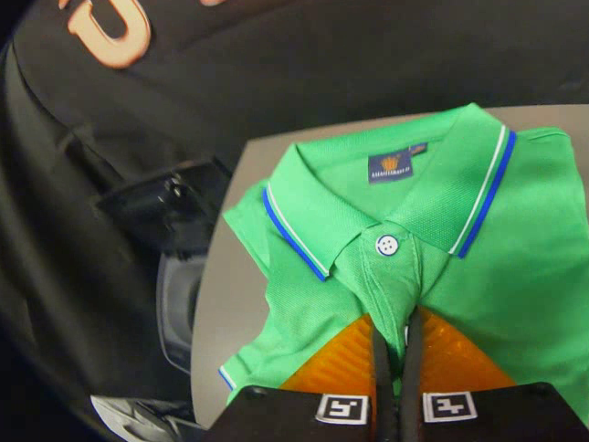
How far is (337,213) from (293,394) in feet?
0.431

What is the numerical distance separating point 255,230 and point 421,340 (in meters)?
0.157

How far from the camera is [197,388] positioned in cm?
22.1

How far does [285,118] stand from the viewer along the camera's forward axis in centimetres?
70.0

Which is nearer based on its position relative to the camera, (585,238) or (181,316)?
(585,238)

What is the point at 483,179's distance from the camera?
14.9 cm

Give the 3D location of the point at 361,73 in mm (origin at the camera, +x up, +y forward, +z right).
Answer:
(342, 530, 114)

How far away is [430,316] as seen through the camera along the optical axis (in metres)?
0.126

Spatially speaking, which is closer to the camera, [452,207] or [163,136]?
[452,207]

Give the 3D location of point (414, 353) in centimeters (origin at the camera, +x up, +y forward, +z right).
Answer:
(-6.1, 9.9, 4.1)

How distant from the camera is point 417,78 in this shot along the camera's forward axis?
1.652 feet

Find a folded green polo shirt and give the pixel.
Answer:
(519,260)

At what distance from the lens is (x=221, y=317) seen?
9.39 inches

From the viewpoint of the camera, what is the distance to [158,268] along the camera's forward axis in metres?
0.640

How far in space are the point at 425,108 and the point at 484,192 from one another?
53.5 cm

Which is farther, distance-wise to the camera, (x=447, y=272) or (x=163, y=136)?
(x=163, y=136)

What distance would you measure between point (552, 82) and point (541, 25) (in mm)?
177

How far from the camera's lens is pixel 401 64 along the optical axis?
0.484 metres
